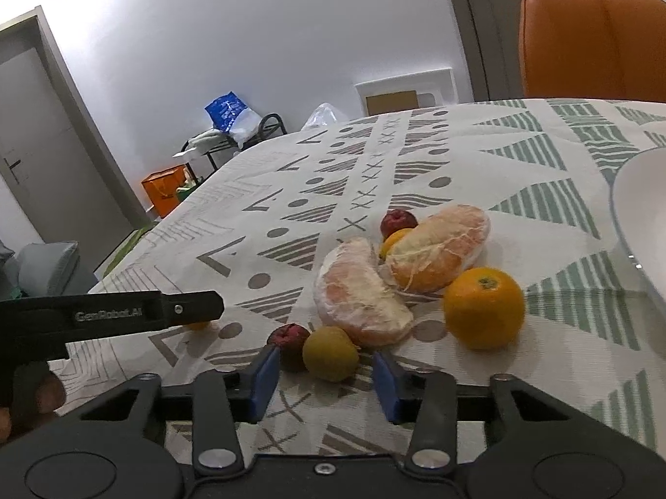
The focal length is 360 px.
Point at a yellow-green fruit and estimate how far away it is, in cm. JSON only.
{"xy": [329, 350], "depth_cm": 16.8}
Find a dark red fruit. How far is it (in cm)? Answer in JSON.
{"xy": [288, 337], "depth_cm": 18.3}
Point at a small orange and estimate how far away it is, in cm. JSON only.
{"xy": [483, 304], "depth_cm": 14.4}
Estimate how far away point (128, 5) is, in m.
1.544
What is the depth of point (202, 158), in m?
2.076
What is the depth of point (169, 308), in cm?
16.0
